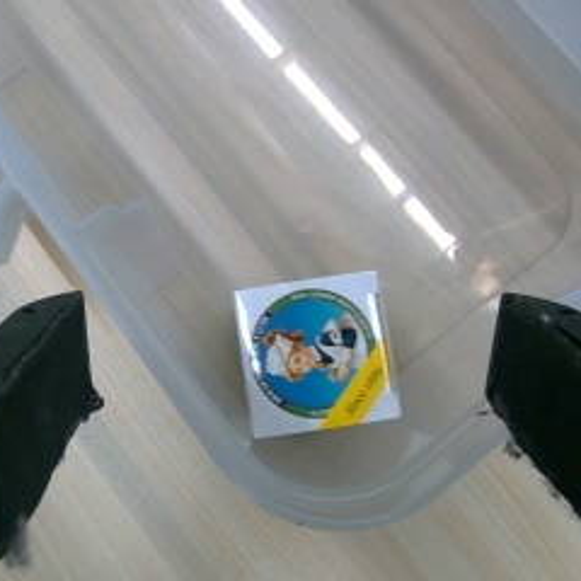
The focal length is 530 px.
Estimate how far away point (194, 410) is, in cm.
13.0
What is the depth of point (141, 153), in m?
0.238
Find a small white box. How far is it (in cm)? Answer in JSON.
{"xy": [311, 320], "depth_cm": 15.7}
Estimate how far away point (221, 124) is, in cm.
24.0
